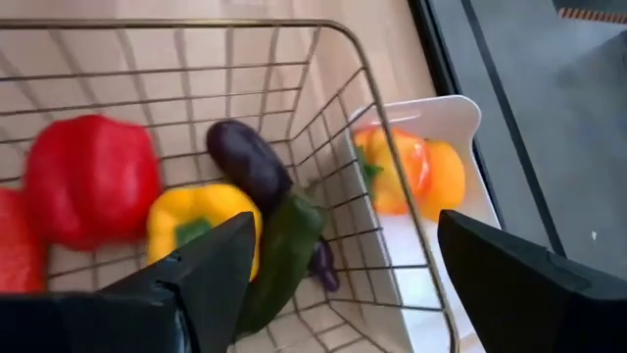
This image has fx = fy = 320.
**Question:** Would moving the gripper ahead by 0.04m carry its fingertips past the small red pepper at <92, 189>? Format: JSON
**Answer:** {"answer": false}

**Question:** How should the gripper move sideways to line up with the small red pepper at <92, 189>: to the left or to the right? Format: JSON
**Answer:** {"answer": "left"}

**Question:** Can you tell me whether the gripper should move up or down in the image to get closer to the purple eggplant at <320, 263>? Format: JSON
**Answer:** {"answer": "down"}

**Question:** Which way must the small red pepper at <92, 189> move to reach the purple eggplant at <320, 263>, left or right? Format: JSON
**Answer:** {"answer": "right"}

